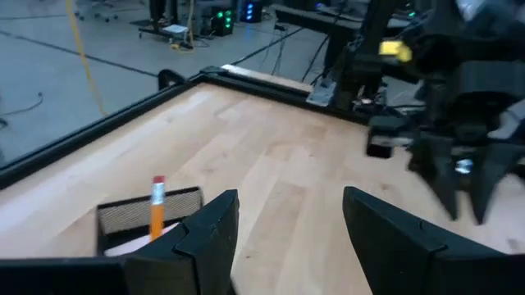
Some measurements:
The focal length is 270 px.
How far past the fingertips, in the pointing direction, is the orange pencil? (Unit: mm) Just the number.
58
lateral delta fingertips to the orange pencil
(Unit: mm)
81 to the left
